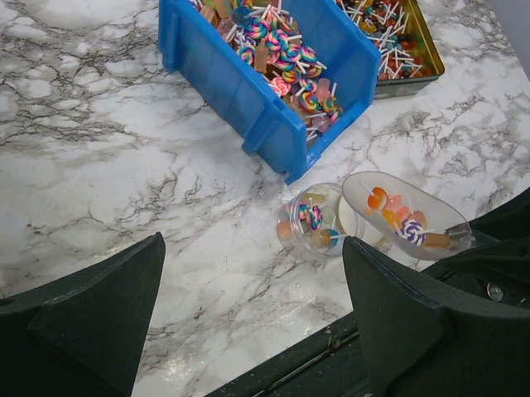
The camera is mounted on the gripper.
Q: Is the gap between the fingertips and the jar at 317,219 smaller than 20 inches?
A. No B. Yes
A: B
